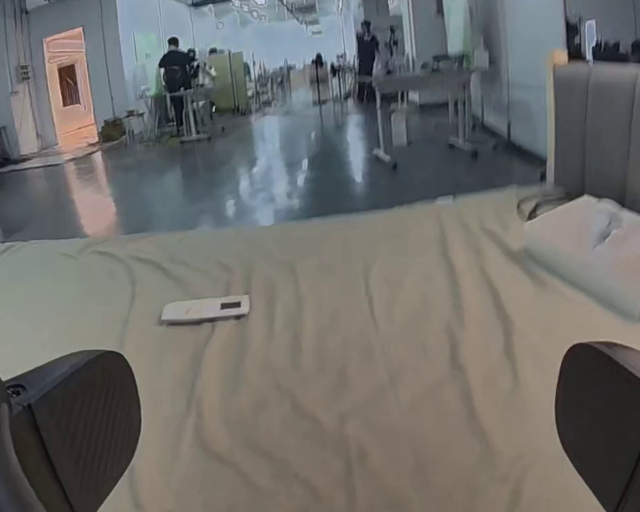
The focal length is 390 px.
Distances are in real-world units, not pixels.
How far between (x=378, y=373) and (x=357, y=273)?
240 mm

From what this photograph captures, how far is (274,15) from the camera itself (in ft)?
19.49

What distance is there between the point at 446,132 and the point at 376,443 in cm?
354.2

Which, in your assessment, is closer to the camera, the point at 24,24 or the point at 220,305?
the point at 220,305

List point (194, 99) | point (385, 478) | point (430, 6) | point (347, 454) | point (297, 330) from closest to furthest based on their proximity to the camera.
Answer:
point (385, 478), point (347, 454), point (297, 330), point (430, 6), point (194, 99)

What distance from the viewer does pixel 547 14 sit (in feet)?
6.81

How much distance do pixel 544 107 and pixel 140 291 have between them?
295.5 cm

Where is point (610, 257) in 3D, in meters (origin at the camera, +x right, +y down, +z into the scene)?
(0.456, 0.025, 0.509)

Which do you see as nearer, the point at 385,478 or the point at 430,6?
the point at 385,478

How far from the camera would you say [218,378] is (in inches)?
20.45

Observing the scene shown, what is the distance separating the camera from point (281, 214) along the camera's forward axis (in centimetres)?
225.2

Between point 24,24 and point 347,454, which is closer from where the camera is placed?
point 347,454

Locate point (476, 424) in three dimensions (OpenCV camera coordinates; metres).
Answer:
(0.168, 0.196, 0.394)

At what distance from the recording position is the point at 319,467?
1.270ft

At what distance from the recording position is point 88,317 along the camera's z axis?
0.67 metres

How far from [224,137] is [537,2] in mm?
3569

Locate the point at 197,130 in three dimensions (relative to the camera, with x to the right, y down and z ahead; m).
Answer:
(-1.741, -1.695, 5.087)

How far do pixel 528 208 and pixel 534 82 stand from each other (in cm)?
249.5

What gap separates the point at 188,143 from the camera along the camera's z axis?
4.38 meters

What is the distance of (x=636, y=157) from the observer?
61.9 centimetres

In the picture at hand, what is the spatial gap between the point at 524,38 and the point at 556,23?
571mm

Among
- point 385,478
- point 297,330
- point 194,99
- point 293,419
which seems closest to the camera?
point 385,478

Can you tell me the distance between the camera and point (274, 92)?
583.3 centimetres
